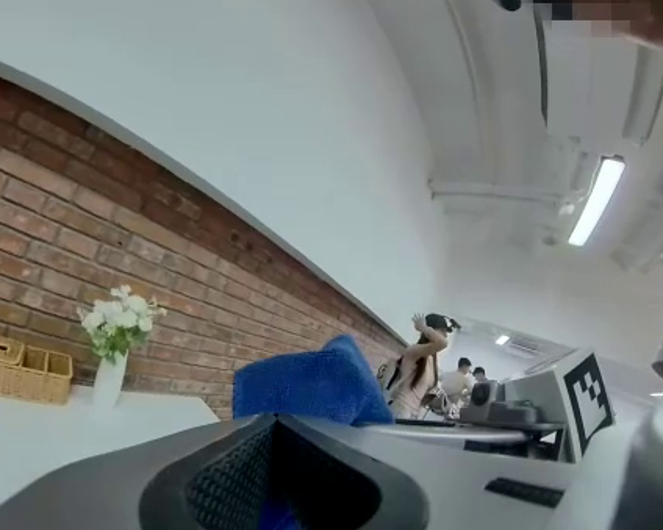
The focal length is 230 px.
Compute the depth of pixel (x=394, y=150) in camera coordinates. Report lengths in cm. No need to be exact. 152 cm
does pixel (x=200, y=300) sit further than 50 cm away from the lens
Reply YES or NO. YES
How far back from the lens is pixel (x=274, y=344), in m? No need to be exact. 1.04 m
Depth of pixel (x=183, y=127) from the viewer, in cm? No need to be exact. 48 cm
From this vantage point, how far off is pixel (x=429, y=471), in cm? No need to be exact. 6 cm
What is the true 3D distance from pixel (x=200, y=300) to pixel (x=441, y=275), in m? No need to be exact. 3.42 m
